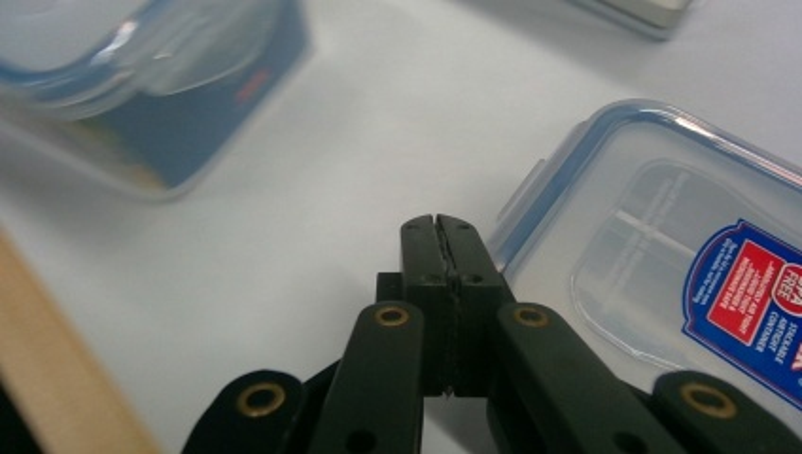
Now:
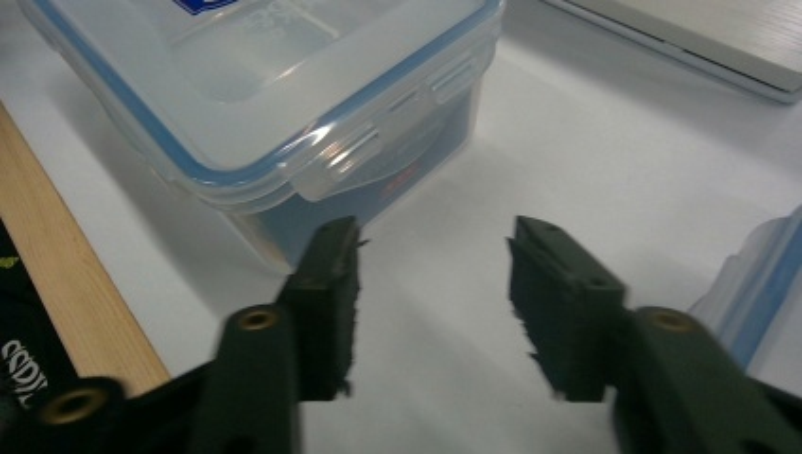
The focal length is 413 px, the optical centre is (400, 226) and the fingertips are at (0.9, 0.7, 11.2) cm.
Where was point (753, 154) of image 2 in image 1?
[625, 84]
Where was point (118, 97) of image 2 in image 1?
out of view
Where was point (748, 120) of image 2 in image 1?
[622, 52]
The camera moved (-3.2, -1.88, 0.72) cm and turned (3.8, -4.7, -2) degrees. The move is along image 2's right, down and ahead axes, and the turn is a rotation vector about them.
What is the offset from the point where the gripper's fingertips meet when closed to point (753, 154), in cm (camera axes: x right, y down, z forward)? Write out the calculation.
In image 1: (625, 84)
Lens distortion: small
Corrected for the turn = (625, 84) rotated by (-3.8, 4.7, 2) degrees = (670, 116)
Shift in x = 670 - 753 = -83 px
Pixels from centre = 670 - 400 = 270 px
Depth = (focal length * move right - pixels from centre * move ahead) / shift = (413 * (-3.2) - 270 * 0.72) / (-83) = (-1321.6 - 194.4) / (-83) = -1516 / (-83) = 18.3 cm
Right of the camera: about 15.9 cm
Down from the camera: about -3.2 cm
From the fingertips = (right, down, depth) - fingertips = (15.9, -3.2, 18.3) - (0.9, 0.7, 11.2) = (15.0, -3.9, 7.1) cm
Would the fingertips close on that exact spot? no
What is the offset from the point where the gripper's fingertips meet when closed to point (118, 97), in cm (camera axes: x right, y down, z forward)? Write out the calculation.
In image 1: out of view, so can't triangulate
Estimated depth: about 12.9 cm
Right of the camera = (x - centre x) * depth / focal length = (118 - 400) * 12.9 / 413 = -8.8 cm
Down from the camera = (y - centre y) * depth / focal length = (97 - 226) * 12.9 / 413 = -4.0 cm
From the fingertips = (right, down, depth) - fingertips = (-8.8, -4.0, 12.9) - (0.9, 0.7, 11.2) = (-9.7, -4.7, 1.7) cm
Would the fingertips close on that exact spot? no
